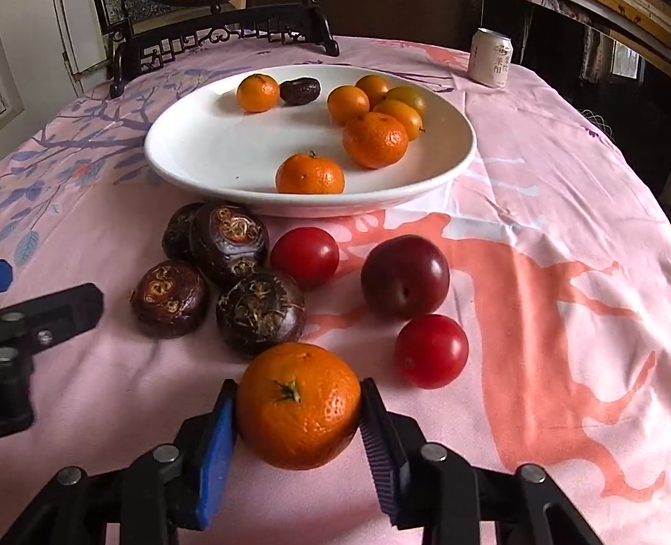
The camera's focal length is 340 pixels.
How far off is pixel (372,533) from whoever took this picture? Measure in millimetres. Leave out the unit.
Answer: 95
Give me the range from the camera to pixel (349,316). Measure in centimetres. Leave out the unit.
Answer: 16.2
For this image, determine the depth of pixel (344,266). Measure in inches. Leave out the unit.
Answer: 7.2
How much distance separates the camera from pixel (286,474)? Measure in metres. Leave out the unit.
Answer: 0.113
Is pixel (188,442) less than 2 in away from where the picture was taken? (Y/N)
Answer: N
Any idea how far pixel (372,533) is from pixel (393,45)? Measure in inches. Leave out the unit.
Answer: 28.8
